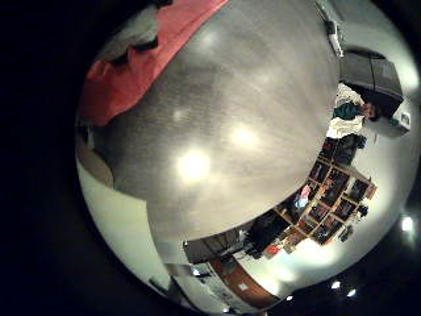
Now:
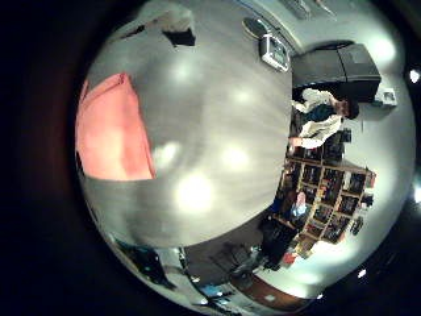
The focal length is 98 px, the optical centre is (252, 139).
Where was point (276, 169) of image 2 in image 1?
[318, 148]
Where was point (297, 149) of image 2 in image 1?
hidden
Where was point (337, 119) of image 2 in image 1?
[360, 121]
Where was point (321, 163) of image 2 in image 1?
[330, 162]
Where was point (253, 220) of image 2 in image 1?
hidden
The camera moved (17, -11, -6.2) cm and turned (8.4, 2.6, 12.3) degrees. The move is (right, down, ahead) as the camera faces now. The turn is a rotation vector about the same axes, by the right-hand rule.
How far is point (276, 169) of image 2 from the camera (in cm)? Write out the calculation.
In image 1: (318, 148)
Lens distortion: too large to triangulate
Estimated depth ≈ 46.2 cm
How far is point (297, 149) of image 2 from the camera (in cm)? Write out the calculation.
In image 1: hidden, so can't triangulate
Estimated depth ≈ 199.2 cm
